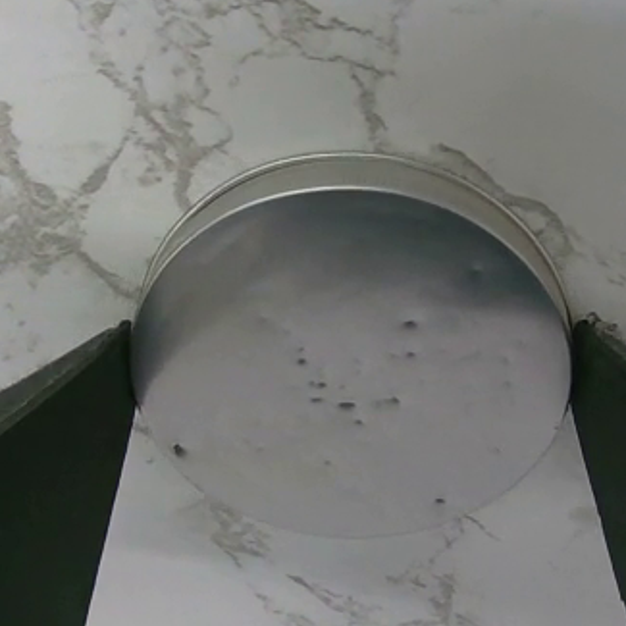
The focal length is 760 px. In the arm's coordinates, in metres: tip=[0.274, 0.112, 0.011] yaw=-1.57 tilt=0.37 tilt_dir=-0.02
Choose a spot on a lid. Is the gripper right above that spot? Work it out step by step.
Lid: pixel (351, 363)
Spot straight below the gripper: (353, 351)
Offset right in the picture ≈ 0.000 m
Offset up in the picture ≈ 0.004 m
Picture right, in the arm's axes = (cos(yaw), sin(yaw)) = (cos(-1.57), sin(-1.57)) = (0.001, -1.000)
Picture up, in the arm's axes = (-sin(yaw), cos(yaw)) = (1.000, 0.001)
Move = offset right * picture right + offset up * picture up = 0.000 * (0.001, -1.000) + 0.004 * (1.000, 0.001) = (0.004, 0.000) m
New position = tip + move = (0.274, 0.112) + (0.004, 0.000) = (0.278, 0.112) m
Length of the move = sqrt(0.004^2 + 0.000^2) = 0.004 m
Lined up (within 0.02 m)? 0.004 < 0.02, so yes
